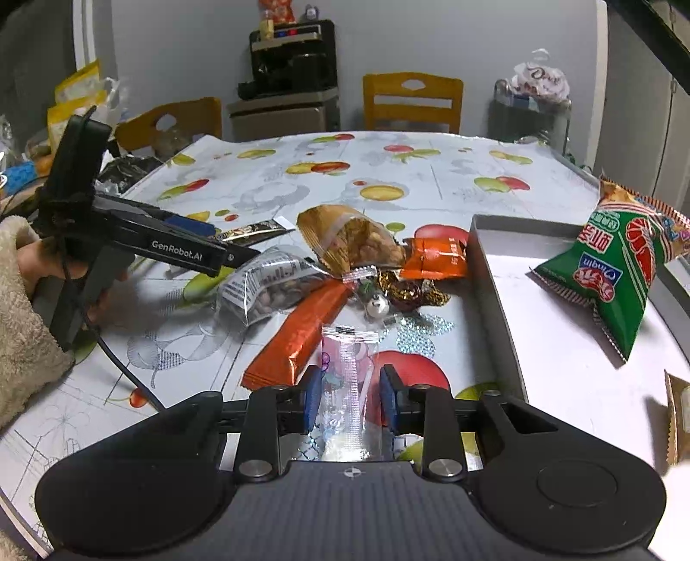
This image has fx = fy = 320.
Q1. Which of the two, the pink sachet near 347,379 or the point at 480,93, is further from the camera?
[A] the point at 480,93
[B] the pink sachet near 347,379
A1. A

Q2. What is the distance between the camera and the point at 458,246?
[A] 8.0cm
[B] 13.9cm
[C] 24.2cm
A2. C

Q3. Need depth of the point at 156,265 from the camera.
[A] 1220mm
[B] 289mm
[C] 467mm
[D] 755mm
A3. B

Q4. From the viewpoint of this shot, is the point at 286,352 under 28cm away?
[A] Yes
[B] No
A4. A

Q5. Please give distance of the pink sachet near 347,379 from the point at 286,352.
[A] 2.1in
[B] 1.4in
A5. A

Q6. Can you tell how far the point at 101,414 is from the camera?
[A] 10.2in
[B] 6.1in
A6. B

